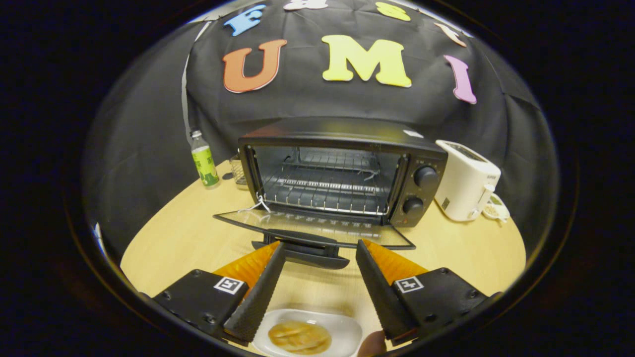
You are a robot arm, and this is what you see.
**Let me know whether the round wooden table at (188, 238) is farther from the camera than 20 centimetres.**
Yes.

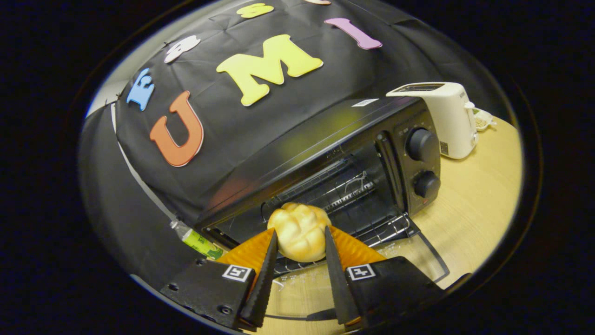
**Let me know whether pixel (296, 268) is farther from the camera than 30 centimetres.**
No.

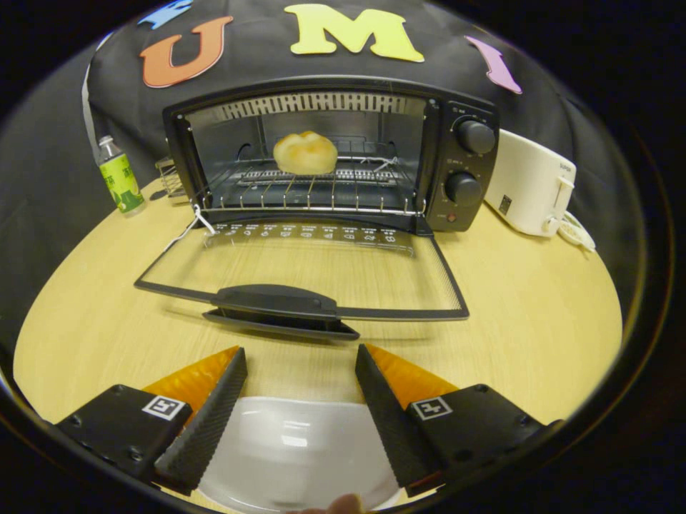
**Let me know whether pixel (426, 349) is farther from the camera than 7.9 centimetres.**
Yes.

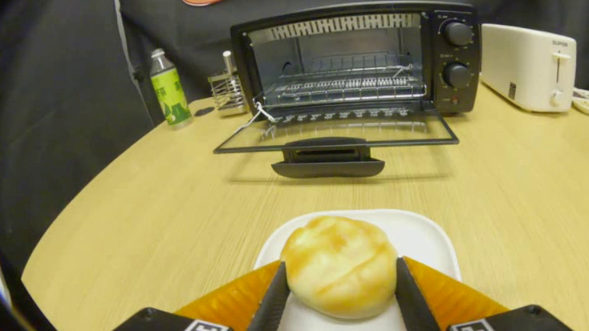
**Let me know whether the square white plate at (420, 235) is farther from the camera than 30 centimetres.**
No.

